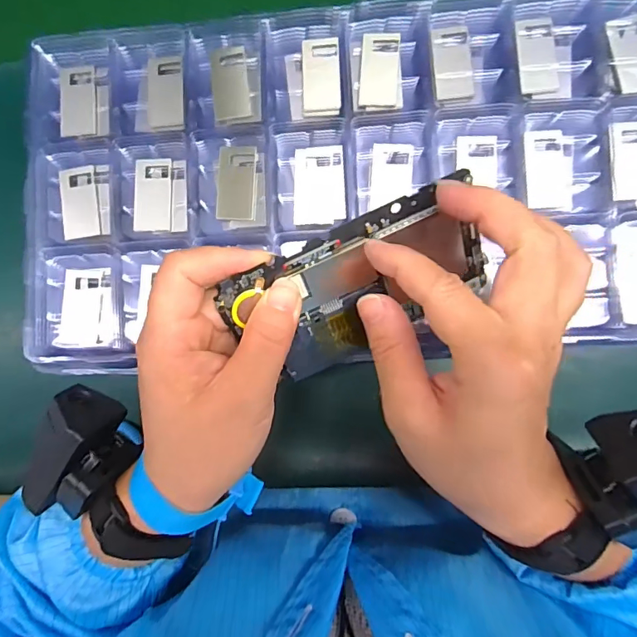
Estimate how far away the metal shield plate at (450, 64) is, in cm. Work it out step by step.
Endpoints: (449, 25), (456, 103)
Actual span ≈ 4.5 cm
Span in the image = sqrt((456 - 449)^2 + (103 - 25)^2) = 78 px
Focal length ≈ 470 px
Depth = focal length * actual span / span in the image = 470 * 4.5 / 78 = 27.1 cm
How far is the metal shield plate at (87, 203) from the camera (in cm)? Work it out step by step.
Endpoints: (84, 166), (84, 239)
Actual span ≈ 4.5 cm
Span in the image = 239 - 166 = 73 px
Depth = focal length * actual span / span in the image = 470 * 4.5 / 73 = 29.0 cm
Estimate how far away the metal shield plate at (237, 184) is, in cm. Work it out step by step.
Endpoints: (237, 146), (236, 222)
Actual span ≈ 4.5 cm
Span in the image = sqrt((237 - 236)^2 + (222 - 146)^2) = 76 px
Depth = focal length * actual span / span in the image = 470 * 4.5 / 76 = 27.8 cm
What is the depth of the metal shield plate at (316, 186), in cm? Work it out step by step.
Endpoints: (317, 147), (320, 225)
Actual span ≈ 4.6 cm
Span in the image = sqrt((320 - 317)^2 + (225 - 147)^2) = 78 px
Depth = focal length * actual span / span in the image = 470 * 4.6 / 78 = 27.7 cm
